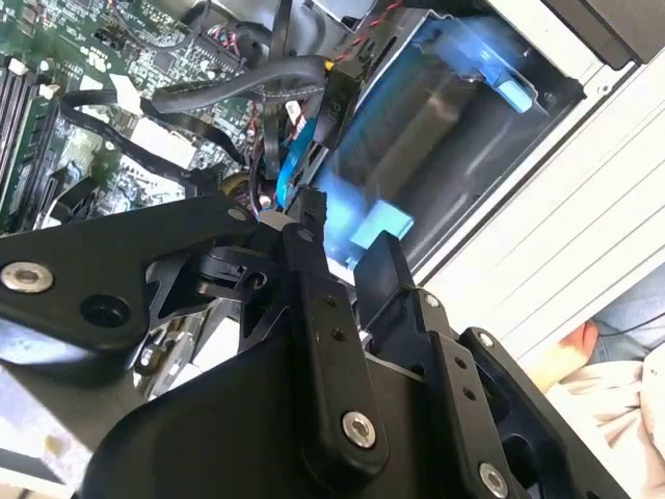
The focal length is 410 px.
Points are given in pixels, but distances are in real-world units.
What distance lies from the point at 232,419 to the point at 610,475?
8.0cm

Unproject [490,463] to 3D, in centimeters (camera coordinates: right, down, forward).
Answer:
(2.8, 3.7, 7.0)

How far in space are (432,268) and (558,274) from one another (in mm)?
277

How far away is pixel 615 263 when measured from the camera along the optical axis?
403mm

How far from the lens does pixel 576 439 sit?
9.1 cm

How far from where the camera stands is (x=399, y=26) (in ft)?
0.625

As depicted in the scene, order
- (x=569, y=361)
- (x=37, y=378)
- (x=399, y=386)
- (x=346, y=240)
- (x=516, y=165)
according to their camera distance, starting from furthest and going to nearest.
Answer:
(x=569, y=361) > (x=346, y=240) > (x=516, y=165) > (x=399, y=386) > (x=37, y=378)

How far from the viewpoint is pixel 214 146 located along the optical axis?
1.030 ft

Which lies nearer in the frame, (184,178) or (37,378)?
(37,378)

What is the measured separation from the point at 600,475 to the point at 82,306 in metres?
0.104

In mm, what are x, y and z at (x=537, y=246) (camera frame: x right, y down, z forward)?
(197, -2, 391)

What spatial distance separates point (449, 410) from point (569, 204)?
0.354 metres

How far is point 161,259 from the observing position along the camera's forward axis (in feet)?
0.268

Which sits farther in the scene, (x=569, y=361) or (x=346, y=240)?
(x=569, y=361)

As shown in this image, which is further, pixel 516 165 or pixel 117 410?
pixel 516 165

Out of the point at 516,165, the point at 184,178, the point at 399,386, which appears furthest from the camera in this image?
the point at 516,165

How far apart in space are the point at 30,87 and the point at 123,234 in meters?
0.273

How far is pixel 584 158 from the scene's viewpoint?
13.59 inches

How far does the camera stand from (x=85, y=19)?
0.269 metres

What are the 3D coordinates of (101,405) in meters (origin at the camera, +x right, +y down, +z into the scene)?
(-0.036, 0.024, 0.063)

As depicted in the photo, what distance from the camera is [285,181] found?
9.08 inches

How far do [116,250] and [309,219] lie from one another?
6.5cm

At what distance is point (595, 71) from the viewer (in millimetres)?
150
